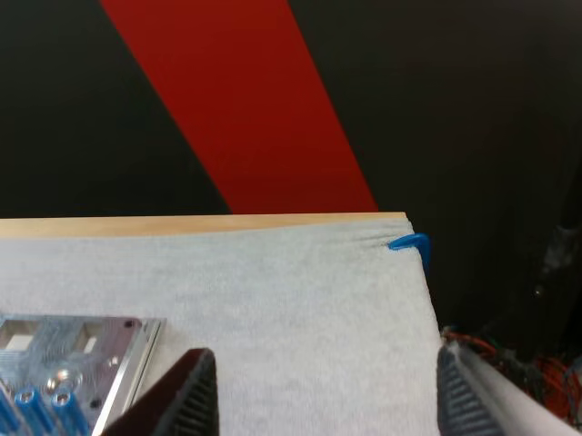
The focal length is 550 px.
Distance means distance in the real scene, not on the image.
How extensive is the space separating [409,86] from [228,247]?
0.477m

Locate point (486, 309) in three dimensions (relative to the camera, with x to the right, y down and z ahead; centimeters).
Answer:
(46.2, 20.3, 136.1)

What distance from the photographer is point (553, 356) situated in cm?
133.9

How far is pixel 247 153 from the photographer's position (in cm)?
110.0

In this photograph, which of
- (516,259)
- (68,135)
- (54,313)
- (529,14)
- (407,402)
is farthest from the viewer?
(516,259)

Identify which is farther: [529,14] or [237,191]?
[237,191]

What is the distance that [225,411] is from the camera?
1.832ft

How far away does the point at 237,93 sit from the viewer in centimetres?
101.6

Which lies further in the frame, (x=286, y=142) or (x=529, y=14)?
(x=286, y=142)

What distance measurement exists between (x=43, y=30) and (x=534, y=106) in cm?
87.2

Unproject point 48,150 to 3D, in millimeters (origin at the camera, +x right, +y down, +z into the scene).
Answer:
(-484, -148, 1086)

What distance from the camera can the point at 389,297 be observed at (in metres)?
0.671

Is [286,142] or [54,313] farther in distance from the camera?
[286,142]

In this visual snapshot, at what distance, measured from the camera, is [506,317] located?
1195 mm

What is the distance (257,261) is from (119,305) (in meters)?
0.181

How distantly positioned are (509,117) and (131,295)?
747 mm

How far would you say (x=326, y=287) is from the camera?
68.6cm

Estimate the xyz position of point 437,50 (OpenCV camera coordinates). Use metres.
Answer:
(0.240, -0.302, 0.955)

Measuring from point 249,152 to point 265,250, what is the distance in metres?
0.399

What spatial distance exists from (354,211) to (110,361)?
0.738m

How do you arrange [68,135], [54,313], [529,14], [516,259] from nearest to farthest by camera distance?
[54,313]
[529,14]
[68,135]
[516,259]

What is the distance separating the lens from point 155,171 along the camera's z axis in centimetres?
112.2

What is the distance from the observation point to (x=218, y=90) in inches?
39.84
